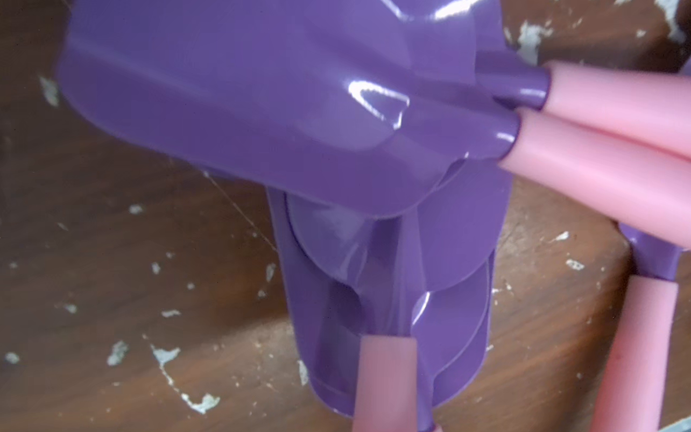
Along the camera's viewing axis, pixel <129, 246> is 12.3 cm out.
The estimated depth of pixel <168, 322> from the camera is 13.1 cm.
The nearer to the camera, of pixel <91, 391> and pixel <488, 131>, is pixel <488, 131>.
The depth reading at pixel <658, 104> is 9.2 cm.
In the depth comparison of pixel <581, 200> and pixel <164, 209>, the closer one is pixel <581, 200>.
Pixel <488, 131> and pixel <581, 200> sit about 3.5 cm from each other.
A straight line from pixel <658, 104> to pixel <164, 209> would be 14.9 cm long.
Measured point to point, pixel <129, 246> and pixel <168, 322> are 2.7 cm apart.
